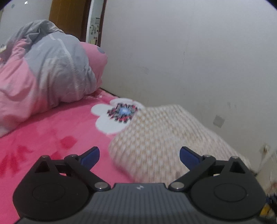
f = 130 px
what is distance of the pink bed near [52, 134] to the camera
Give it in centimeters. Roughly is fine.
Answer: about 31 cm
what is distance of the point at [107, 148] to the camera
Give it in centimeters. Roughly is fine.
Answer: about 30 cm
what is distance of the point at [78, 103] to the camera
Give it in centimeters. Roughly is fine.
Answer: about 47 cm
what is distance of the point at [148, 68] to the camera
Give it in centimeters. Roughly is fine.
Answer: about 122 cm
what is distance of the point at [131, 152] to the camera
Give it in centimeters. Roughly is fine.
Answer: about 21 cm
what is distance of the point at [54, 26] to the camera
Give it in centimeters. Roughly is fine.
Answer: about 44 cm
